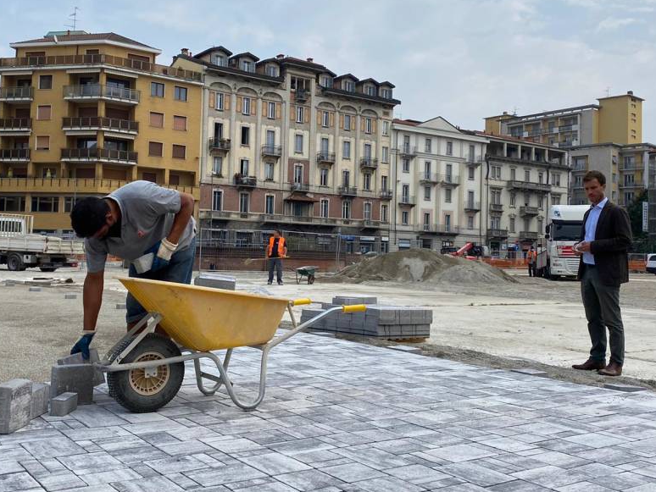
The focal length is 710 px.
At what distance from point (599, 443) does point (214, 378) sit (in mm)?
2450

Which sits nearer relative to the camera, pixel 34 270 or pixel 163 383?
pixel 163 383

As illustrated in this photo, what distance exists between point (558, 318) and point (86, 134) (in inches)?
1782

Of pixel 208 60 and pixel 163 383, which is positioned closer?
pixel 163 383

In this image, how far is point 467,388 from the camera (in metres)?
5.60

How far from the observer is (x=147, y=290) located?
157 inches

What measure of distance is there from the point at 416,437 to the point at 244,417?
3.55 feet

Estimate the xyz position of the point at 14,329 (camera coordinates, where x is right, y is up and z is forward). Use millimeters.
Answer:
(-4055, -1086, 9147)

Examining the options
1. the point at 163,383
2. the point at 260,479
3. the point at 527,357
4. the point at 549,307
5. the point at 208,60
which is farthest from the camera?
the point at 208,60

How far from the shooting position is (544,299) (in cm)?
1989

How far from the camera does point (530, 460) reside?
12.1ft

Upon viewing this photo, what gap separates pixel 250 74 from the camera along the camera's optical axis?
186 ft

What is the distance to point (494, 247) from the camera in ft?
240

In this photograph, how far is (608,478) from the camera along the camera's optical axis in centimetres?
342

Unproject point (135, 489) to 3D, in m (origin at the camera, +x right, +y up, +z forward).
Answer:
(-0.81, -1.02, 3.00)

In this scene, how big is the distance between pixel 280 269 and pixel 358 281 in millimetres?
5592

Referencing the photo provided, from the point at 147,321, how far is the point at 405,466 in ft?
6.05

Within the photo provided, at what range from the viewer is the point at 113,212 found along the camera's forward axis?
4.44 metres

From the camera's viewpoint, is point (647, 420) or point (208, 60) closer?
point (647, 420)

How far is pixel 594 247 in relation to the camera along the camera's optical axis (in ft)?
21.8

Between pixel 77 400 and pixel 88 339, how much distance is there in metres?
0.38

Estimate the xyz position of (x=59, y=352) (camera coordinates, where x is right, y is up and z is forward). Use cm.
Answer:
(-277, -110, 732)

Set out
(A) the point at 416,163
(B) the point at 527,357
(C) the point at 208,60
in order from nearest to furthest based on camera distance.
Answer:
(B) the point at 527,357 < (C) the point at 208,60 < (A) the point at 416,163
